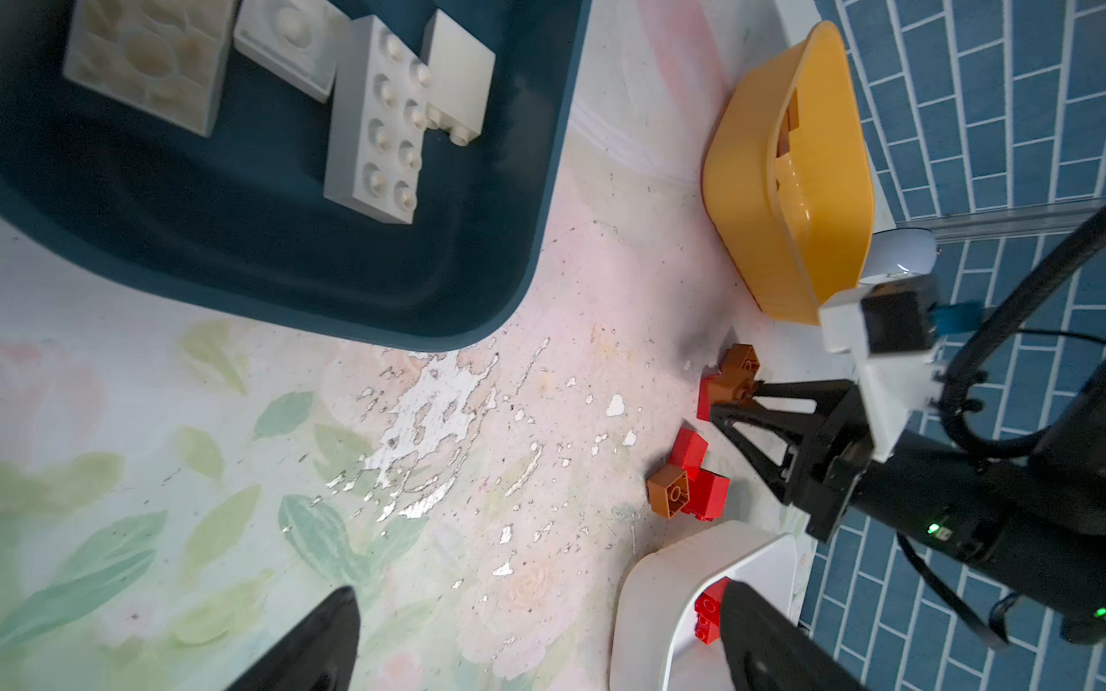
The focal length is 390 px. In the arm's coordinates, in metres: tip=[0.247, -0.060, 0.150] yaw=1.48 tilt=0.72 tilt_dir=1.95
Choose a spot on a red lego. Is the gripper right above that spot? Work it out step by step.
Red lego: at (689, 450)
Where the gripper would land: (378, 435)
Offset right in the image ≈ 0.266 m
Offset up in the image ≈ -0.065 m
Image right, in the arm's axes = (cos(yaw), sin(yaw)) = (cos(1.48), sin(1.48)) = (0.091, 0.996)
Image up, in the arm's axes = (-sin(yaw), cos(yaw)) = (-0.996, 0.091)
Move = offset right × image right + offset up × image up = 0.266 × (0.091, 0.996) + (-0.065) × (-0.996, 0.091) = (0.089, 0.259) m
New position = tip + move = (0.247, -0.060) + (0.089, 0.259) = (0.336, 0.199) m
Length of the move = √(0.089² + 0.259²) = 0.274 m
Lined up (within 0.02 m)? 0.274 ≥ 0.02, so no
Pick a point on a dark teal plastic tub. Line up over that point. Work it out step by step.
Dark teal plastic tub: at (205, 221)
Where the gripper would land: (378, 435)
Offset right in the image ≈ -0.059 m
Offset up in the image ≈ 0.094 m
Image right, in the arm's axes = (cos(yaw), sin(yaw)) = (cos(1.48), sin(1.48)) = (0.091, 0.996)
Image up, in the arm's axes = (-sin(yaw), cos(yaw)) = (-0.996, 0.091)
Move = offset right × image right + offset up × image up = -0.059 × (0.091, 0.996) + 0.094 × (-0.996, 0.091) = (-0.099, -0.050) m
New position = tip + move = (0.247, -0.060) + (-0.099, -0.050) = (0.148, -0.110) m
Length of the move = √((-0.099)² + (-0.050)²) = 0.111 m
Lined up before moving (within 0.02 m)? 0.111 ≥ 0.02, so no
